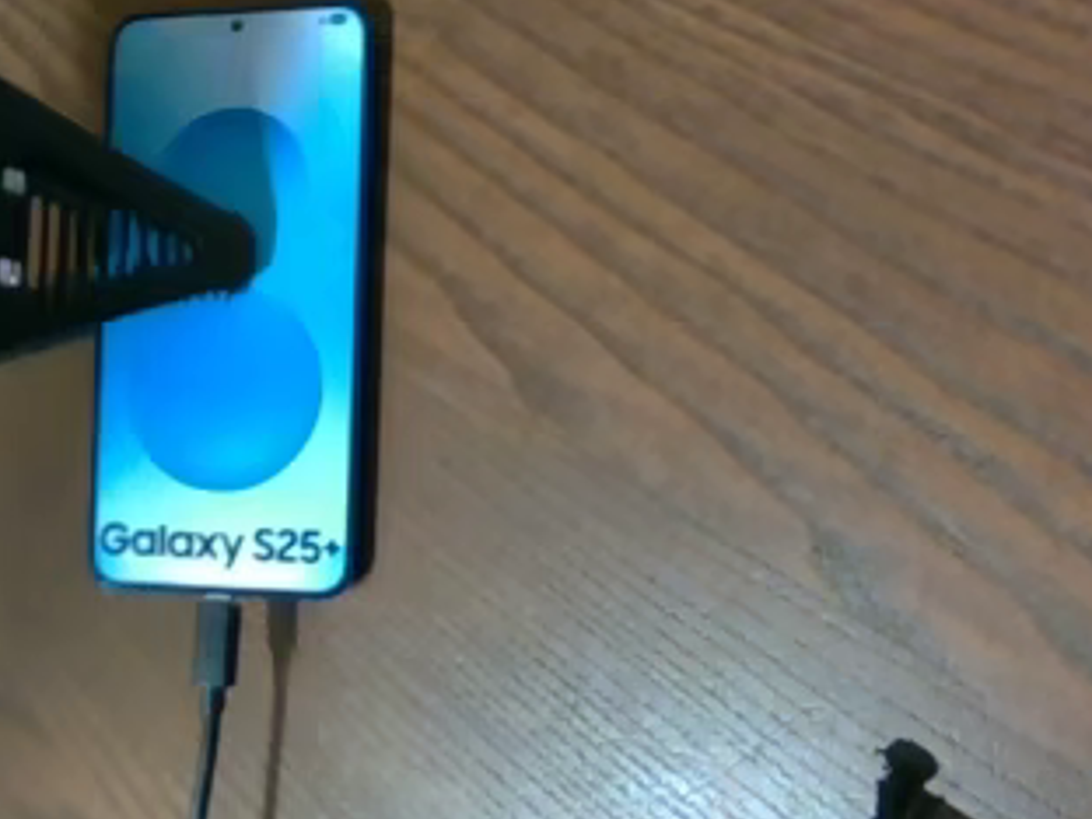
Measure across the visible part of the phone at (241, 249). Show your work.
True size ≈ 15.3 cm
Edge pixels: (230, 590), (249, 13)
Apparent size = √((249 − 230)² + (590 − 13)²) = 577 px
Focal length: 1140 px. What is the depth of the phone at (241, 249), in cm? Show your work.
Distance from the camera = focal length × true size ÷ apparent size = 1140 × 15.3 ÷ 577 = 30.2 cm
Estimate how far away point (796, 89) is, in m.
0.237
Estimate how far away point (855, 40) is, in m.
0.230
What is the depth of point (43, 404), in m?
0.383
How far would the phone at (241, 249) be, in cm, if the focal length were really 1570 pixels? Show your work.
Distance from the camera = focal length × true size ÷ apparent size = 1570 × 15.3 ÷ 577 = 41.6 cm
